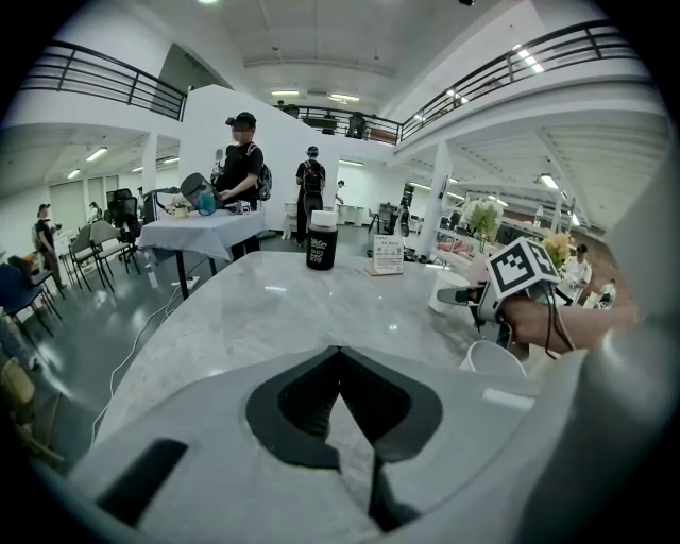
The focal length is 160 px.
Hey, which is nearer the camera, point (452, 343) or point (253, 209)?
Point (452, 343) is nearer.

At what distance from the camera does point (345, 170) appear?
The camera is 459 centimetres from point (345, 170).

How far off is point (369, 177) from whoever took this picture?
That's 471 centimetres.

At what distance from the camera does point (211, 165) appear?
233 centimetres or so.

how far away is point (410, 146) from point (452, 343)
Somewhere around 465 centimetres.

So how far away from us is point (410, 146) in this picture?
Approximately 326 centimetres.

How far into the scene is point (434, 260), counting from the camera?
Depth: 296 centimetres.

